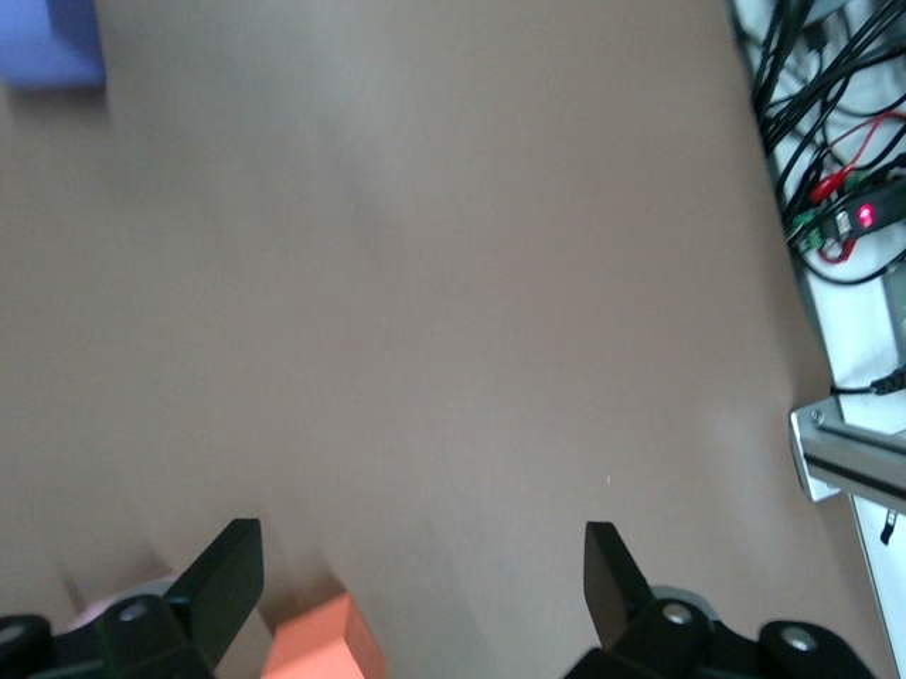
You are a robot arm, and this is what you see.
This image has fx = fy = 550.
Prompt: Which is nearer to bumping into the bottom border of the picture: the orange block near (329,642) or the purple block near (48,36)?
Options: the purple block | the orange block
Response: the orange block

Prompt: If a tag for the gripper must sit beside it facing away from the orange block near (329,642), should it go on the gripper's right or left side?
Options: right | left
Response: right

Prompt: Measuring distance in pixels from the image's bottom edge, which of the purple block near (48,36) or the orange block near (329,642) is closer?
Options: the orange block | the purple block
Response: the orange block

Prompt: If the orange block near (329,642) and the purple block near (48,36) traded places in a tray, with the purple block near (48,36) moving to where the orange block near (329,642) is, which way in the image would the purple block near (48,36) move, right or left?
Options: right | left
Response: right

